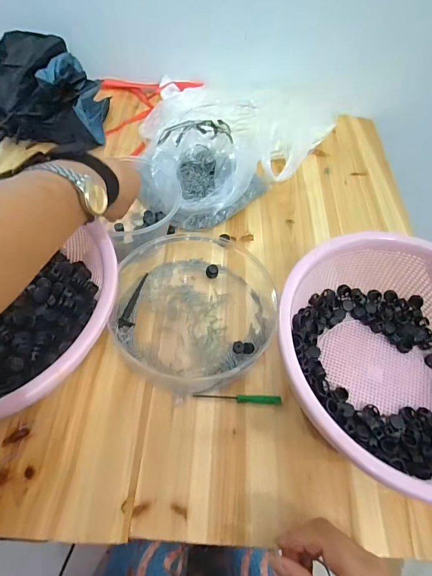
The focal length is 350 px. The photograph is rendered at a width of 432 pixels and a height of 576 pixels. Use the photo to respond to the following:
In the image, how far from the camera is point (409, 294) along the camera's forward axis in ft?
1.536

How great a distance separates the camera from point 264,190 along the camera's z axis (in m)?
0.603

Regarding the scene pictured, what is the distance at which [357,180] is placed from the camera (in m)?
0.651

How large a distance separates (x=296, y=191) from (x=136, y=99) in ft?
1.260

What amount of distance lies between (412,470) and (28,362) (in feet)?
1.303

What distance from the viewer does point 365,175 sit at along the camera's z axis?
0.658m

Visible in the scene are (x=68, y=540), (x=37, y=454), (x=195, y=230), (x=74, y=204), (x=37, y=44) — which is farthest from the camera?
(x=37, y=44)

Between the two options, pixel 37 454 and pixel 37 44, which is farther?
pixel 37 44

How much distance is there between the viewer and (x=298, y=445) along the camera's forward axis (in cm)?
38.6

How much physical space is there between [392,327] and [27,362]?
0.431 m

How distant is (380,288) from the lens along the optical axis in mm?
477

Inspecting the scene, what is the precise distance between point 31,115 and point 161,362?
0.500 m

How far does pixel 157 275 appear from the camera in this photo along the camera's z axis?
484mm

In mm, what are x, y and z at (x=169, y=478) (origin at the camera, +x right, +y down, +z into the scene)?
(-47, 192, 356)

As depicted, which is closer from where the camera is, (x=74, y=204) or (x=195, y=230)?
(x=74, y=204)

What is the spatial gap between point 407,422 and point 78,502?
1.165 feet

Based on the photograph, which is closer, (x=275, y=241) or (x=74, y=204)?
(x=74, y=204)

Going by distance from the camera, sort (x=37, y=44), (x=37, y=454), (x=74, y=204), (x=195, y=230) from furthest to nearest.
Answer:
1. (x=37, y=44)
2. (x=195, y=230)
3. (x=37, y=454)
4. (x=74, y=204)

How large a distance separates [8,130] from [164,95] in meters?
0.302

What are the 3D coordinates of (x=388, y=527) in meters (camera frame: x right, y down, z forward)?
(0.170, 0.236, 0.348)

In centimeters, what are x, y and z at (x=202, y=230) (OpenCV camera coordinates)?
(-2.0, -8.7, 53.3)

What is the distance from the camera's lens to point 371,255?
1.502ft

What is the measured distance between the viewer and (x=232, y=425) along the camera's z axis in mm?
388
